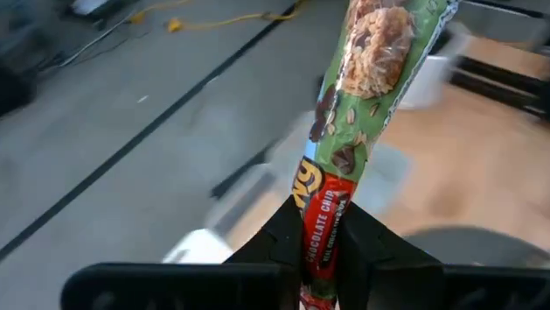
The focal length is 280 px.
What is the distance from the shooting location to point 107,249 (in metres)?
1.423

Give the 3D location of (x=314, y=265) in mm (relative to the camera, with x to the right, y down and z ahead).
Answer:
(11, 32, 81)

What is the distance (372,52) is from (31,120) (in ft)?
8.978

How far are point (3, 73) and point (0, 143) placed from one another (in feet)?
1.664

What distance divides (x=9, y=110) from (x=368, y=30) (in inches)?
116.46

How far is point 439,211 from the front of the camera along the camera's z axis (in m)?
0.464

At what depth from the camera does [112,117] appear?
6.536 ft

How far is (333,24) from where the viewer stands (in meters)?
2.246

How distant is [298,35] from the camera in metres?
2.227

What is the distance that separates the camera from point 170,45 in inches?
94.66

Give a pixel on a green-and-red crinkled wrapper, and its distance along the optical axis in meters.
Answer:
(362, 101), 0.069 meters

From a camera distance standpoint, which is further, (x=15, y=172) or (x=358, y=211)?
(x=15, y=172)

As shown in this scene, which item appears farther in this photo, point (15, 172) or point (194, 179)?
point (15, 172)

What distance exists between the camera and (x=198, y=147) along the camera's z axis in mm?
1739

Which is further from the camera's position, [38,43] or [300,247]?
[38,43]

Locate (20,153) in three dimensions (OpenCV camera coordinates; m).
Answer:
(-1.720, -0.009, 1.902)

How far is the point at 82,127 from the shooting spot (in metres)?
1.976

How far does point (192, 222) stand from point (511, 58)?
137.9 centimetres
